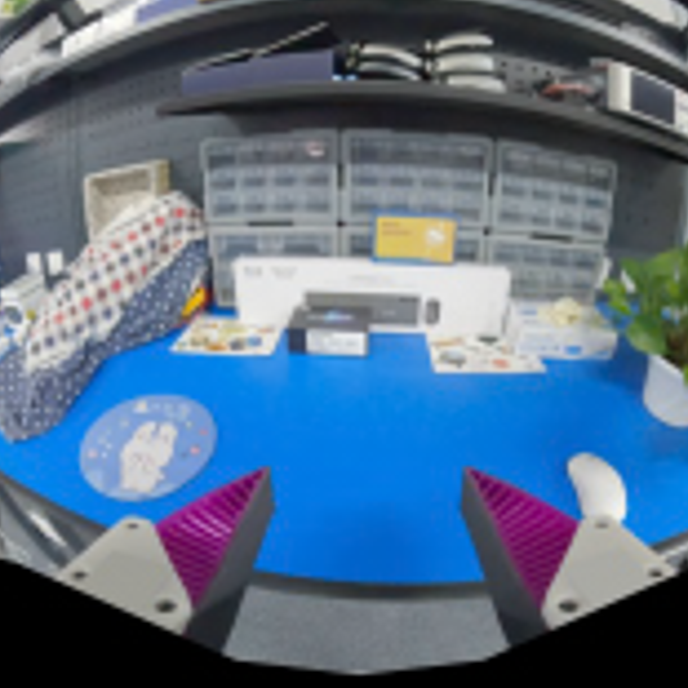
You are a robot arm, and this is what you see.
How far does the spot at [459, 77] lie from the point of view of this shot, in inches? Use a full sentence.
The range from the camera to the spot at [459, 77] is 20.7 in.
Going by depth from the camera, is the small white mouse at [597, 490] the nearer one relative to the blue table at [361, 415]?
yes
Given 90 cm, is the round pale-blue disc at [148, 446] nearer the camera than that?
yes
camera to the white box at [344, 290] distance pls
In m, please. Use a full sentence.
In this image, the depth of the white box at [344, 290] is roughly 0.724 m.
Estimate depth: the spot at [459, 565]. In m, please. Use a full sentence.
The spot at [459, 565] has a depth from the camera of 0.331 m.
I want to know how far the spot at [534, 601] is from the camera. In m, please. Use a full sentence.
From the viewpoint of this photo, the spot at [534, 601] is 0.065 m away.
